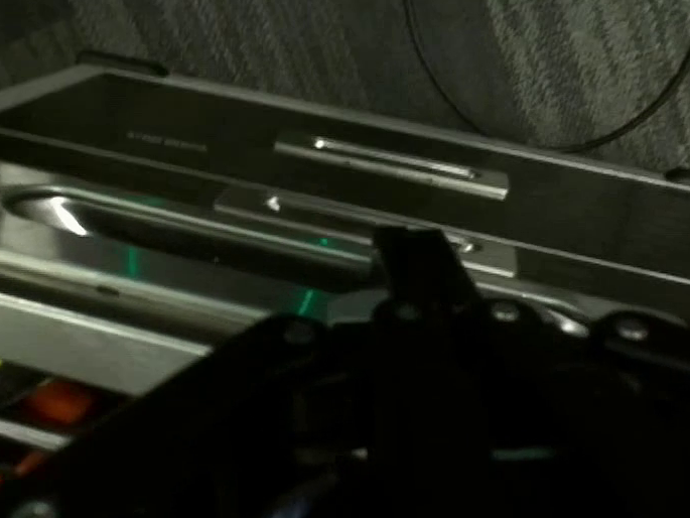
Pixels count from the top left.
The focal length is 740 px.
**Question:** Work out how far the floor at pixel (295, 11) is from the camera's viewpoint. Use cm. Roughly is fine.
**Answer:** Roughly 94 cm.

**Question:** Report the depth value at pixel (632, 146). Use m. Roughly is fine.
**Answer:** Close to 0.95 m.

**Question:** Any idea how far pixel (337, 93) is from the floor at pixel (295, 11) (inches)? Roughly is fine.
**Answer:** Approximately 5 in.

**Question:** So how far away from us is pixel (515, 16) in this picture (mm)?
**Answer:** Its depth is about 911 mm.

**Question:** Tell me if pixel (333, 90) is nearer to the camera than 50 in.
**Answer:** yes

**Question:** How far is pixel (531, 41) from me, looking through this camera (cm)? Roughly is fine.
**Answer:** About 92 cm.

